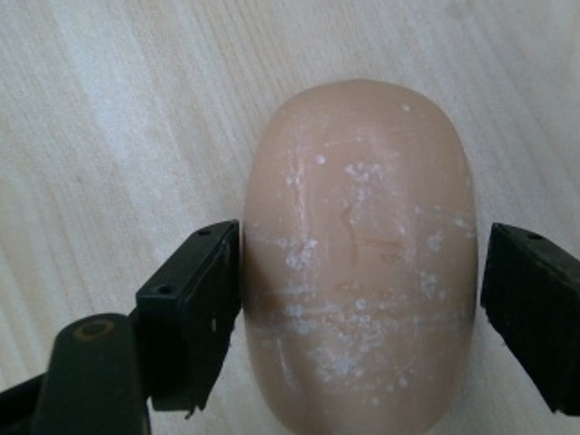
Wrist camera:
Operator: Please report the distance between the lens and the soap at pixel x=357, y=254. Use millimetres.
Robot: It's 74 mm away.
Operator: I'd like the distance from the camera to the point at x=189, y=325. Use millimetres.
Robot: 67 mm or so.
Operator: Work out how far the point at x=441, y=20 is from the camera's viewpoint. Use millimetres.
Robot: It's about 110 mm away.
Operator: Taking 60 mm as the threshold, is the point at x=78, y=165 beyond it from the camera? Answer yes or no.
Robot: yes
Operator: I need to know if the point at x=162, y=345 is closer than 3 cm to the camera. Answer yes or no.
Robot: no
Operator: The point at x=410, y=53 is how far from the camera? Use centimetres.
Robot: It's roughly 11.1 cm from the lens.
